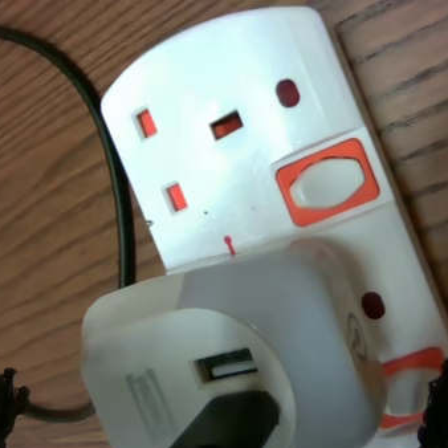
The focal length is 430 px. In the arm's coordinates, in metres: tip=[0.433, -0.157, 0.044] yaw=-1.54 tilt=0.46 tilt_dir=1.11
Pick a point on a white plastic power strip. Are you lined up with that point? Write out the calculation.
White plastic power strip: at (240, 147)
Where the gripper would land: (221, 394)
Gap right in the picture ≈ -0.006 m (measured parallel to the ground, though from here the point appears right of the landing spot)
Gap up in the picture ≈ 0.053 m
Picture right, in the arm's axes = (cos(yaw), sin(yaw)) = (cos(-1.54), sin(-1.54)) = (0.031, -1.000)
Picture up, in the arm's axes = (-sin(yaw), cos(yaw)) = (1.000, 0.031)
Move = gap right * picture right + gap up * picture up = -0.006 * (0.031, -1.000) + 0.053 * (1.000, 0.031) = (0.053, 0.008) m
Goal = tip + move = (0.433, -0.157) + (0.053, 0.008) = (0.486, -0.149) m
Length of the move = sqrt(0.053^2 + 0.008^2) = 0.054 m
Lined up (within 0.02 m)? 0.054 >= 0.02, so no
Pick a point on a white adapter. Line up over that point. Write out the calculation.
White adapter: at (202, 333)
Where the gripper would land: (221, 394)
Gap right in the picture ≈ -0.001 m
Gap up in the picture ≈ 0.018 m
Picture right, in the arm's axes = (cos(yaw), sin(yaw)) = (cos(-1.54), sin(-1.54)) = (0.031, -1.000)
Picture up, in the arm's axes = (-sin(yaw), cos(yaw)) = (1.000, 0.031)
Move = gap right * picture right + gap up * picture up = -0.001 * (0.031, -1.000) + 0.018 * (1.000, 0.031) = (0.018, 0.002) m
Goal = tip + move = (0.433, -0.157) + (0.018, 0.002) = (0.451, -0.155) m
Length of the move = sqrt(0.018^2 + 0.002^2) = 0.018 m
Already lined up (within 0.02 m)? 0.018 < 0.02, so yes
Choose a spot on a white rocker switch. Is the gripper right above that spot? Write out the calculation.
White rocker switch: at (329, 182)
Where the gripper would land: (221, 394)
Gap right in the picture ≈ 0.015 m
Gap up in the picture ≈ 0.045 m
Picture right, in the arm's axes = (cos(yaw), sin(yaw)) = (cos(-1.54), sin(-1.54)) = (0.031, -1.000)
Picture up, in the arm's axes = (-sin(yaw), cos(yaw)) = (1.000, 0.031)
Move = gap right * picture right + gap up * picture up = 0.015 * (0.031, -1.000) + 0.045 * (1.000, 0.031) = (0.045, -0.014) m
Goal = tip + move = (0.433, -0.157) + (0.045, -0.014) = (0.478, -0.171) m
Length of the move = sqrt(0.045^2 + (-0.014)^2) = 0.047 m
Lined up (within 0.02 m)? 0.047 >= 0.02, so no
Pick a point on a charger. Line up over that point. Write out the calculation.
Charger: at (320, 332)
Where the gripper would land: (221, 394)
Gap right in the picture ≈ 0.022 m
Gap up in the picture ≈ 0.020 m
Picture right, in the arm's axes = (cos(yaw), sin(yaw)) = (cos(-1.54), sin(-1.54)) = (0.031, -1.000)
Picture up, in the arm's axes = (-sin(yaw), cos(yaw)) = (1.000, 0.031)
Move = gap right * picture right + gap up * picture up = 0.022 * (0.031, -1.000) + 0.020 * (1.000, 0.031) = (0.021, -0.021) m
Goal = tip + move = (0.433, -0.157) + (0.021, -0.021) = (0.454, -0.178) m
Length of the move = sqrt(0.021^2 + (-0.021)^2) = 0.030 m
Already lined up (within 0.02 m)? 0.030 >= 0.02, so no
